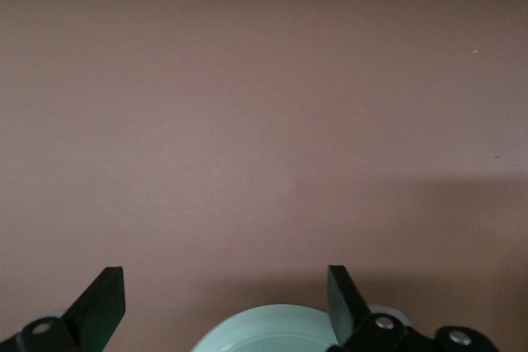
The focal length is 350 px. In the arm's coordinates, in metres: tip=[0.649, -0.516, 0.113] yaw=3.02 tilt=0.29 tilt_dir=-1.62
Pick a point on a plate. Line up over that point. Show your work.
Plate: pixel (272, 327)
Going straight down, the gripper lands at: (239, 246)
Gap right in the picture: about 0.026 m
Gap up in the picture: about -0.056 m
Picture right, in the arm's axes = (cos(yaw), sin(yaw)) = (cos(3.02), sin(3.02)) = (-0.993, 0.121)
Picture up, in the arm's axes = (-sin(yaw), cos(yaw)) = (-0.121, -0.993)
Move = gap right * picture right + gap up * picture up = 0.026 * (-0.993, 0.121) + (-0.056) * (-0.121, -0.993) = (-0.019, 0.059) m
Goal = tip + move = (0.649, -0.516) + (-0.019, 0.059) = (0.630, -0.457) m
Distance to move = sqrt((-0.019)^2 + 0.059^2) = 0.062 m
Lined up before the move (within 0.02 m)? 0.062 >= 0.02, so no
